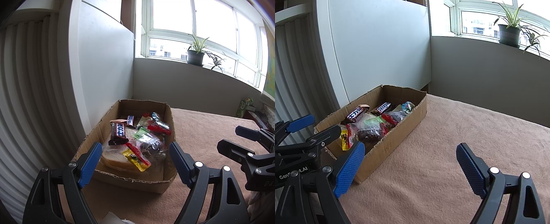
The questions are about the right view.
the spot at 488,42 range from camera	541 millimetres.
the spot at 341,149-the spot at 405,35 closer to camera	The spot at 341,149.
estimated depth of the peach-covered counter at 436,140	273 millimetres.
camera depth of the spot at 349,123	252 millimetres.
